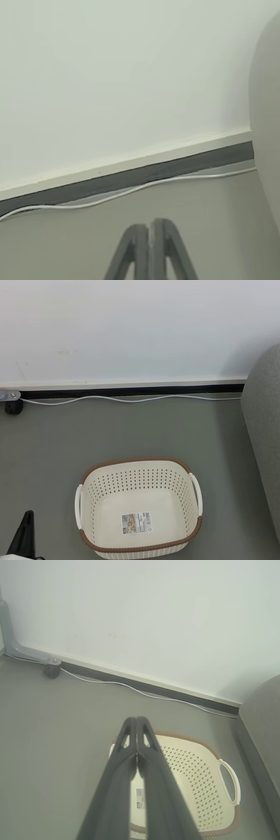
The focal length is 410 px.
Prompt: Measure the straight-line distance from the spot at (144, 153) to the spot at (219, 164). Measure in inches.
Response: 6.0

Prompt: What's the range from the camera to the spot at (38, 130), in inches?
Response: 30.9

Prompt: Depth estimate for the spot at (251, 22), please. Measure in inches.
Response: 26.2

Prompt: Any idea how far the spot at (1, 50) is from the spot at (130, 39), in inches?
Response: 8.3

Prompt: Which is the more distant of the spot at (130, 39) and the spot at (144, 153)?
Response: spot at (144, 153)

